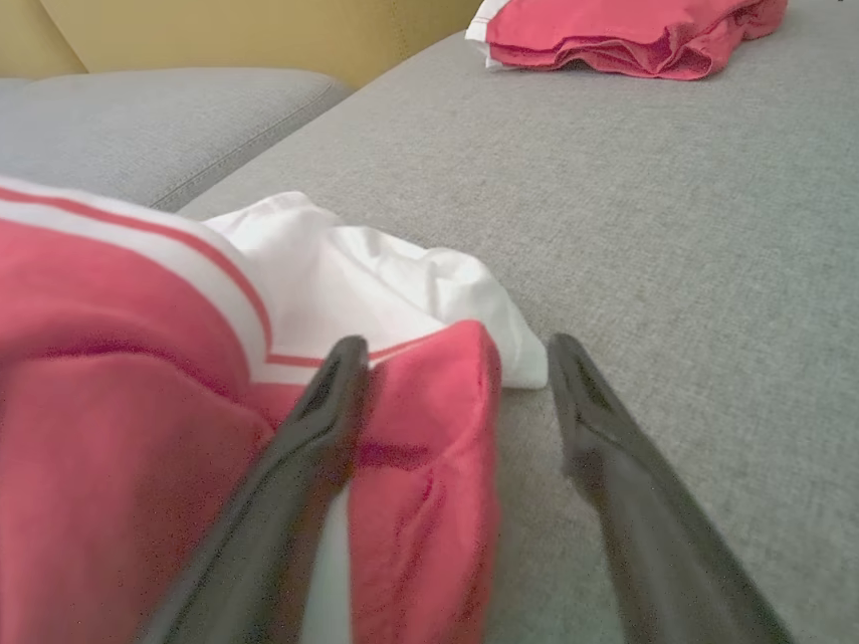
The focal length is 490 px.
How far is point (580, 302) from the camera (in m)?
0.17
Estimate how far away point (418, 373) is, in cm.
9.9
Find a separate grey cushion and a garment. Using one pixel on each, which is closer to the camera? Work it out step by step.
Separate grey cushion: at (797, 227), depth ≈ 18.0 cm
Garment: at (644, 14), depth ≈ 28.5 cm
Comparison: 18.0 < 28.5
Closer: separate grey cushion
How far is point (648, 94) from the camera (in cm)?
27.0
